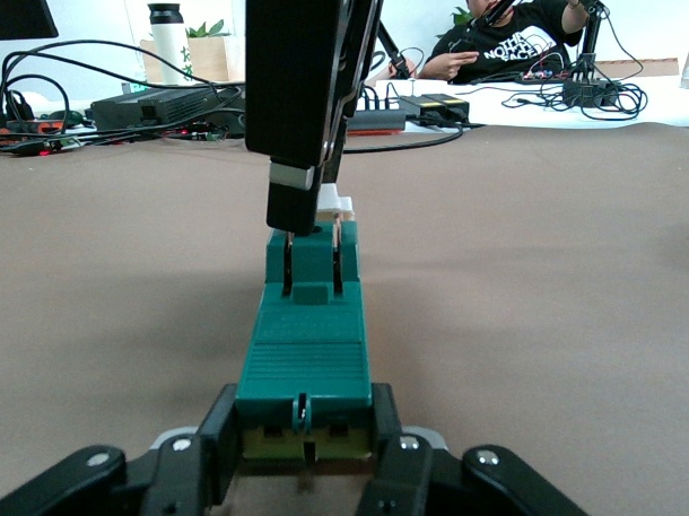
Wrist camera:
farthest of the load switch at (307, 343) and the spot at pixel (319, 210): spot at pixel (319, 210)
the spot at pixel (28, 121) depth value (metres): 0.703
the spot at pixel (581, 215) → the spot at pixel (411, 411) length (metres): 0.248
